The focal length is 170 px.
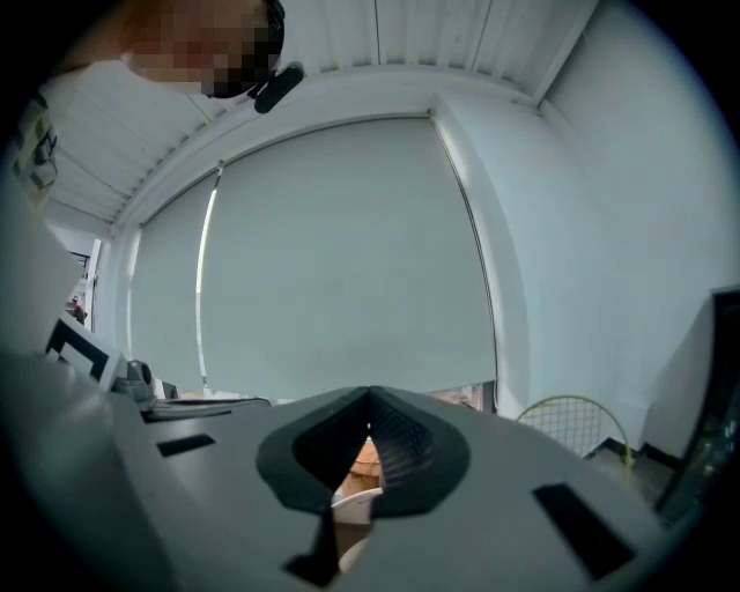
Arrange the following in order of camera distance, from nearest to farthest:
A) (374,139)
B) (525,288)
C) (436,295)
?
(525,288) < (436,295) < (374,139)

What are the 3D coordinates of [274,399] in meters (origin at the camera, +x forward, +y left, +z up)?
(0.782, 0.518, -0.528)

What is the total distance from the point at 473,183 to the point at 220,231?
1559mm

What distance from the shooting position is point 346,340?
30.59 inches

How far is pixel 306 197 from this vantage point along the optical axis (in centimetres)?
86.7

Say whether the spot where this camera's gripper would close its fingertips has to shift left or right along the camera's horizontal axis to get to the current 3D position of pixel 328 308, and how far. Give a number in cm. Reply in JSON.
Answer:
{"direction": "left", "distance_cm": 19.5}

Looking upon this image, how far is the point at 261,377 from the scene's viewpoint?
80.0 centimetres

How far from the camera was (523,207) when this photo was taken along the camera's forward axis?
0.58 m

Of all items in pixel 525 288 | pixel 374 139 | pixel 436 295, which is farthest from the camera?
pixel 374 139

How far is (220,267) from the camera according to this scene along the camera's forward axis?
2.892ft

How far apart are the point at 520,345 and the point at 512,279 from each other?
27.3 cm

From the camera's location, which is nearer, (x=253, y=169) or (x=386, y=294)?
(x=386, y=294)

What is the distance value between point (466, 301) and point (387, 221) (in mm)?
539

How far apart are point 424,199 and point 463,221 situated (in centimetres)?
22.8

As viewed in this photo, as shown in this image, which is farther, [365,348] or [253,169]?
[253,169]

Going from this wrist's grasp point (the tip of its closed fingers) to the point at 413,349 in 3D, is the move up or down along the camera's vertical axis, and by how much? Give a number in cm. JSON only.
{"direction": "down", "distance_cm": 16.8}

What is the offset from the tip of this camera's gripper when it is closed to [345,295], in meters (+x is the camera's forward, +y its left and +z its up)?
(0.692, 0.119, 0.074)

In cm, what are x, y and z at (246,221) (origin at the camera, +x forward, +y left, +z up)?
(89.2, 77.7, 48.8)

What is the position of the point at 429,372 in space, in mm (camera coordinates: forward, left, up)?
(732, -257, -328)

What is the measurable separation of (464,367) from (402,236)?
0.68 m

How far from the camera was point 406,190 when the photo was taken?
83.0 centimetres

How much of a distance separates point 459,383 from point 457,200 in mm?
926

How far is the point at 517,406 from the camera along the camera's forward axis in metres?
0.57

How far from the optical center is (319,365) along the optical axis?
0.78m

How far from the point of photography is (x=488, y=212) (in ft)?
2.22

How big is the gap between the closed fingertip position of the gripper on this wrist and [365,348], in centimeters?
68.0
